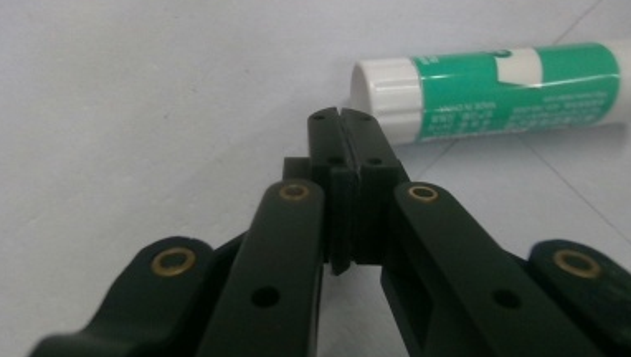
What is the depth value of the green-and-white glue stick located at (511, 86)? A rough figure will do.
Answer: approximately 9 cm
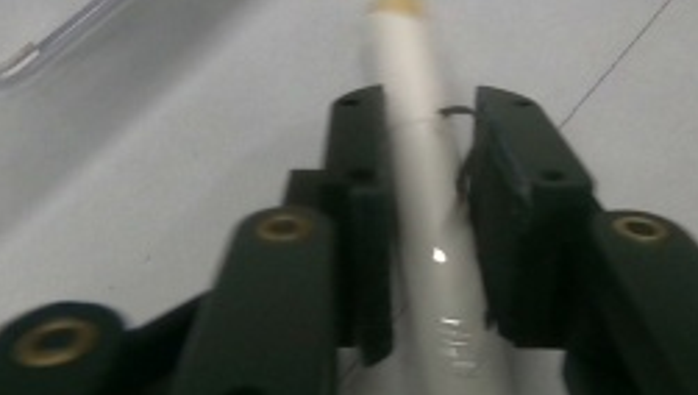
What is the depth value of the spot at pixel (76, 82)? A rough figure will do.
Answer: approximately 12 cm
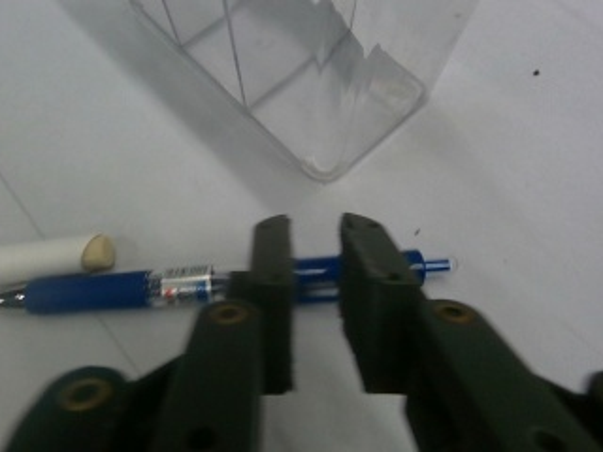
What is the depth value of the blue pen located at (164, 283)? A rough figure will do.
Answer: approximately 12 cm
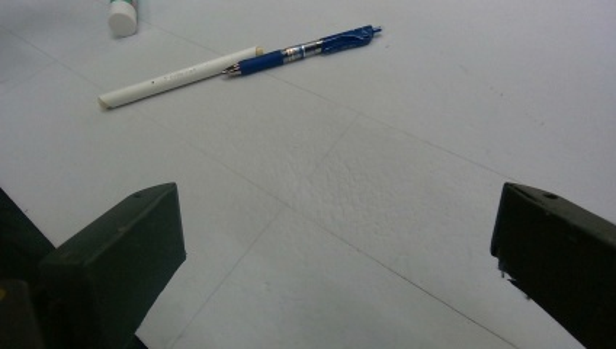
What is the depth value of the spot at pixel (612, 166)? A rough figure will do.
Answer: approximately 19 cm
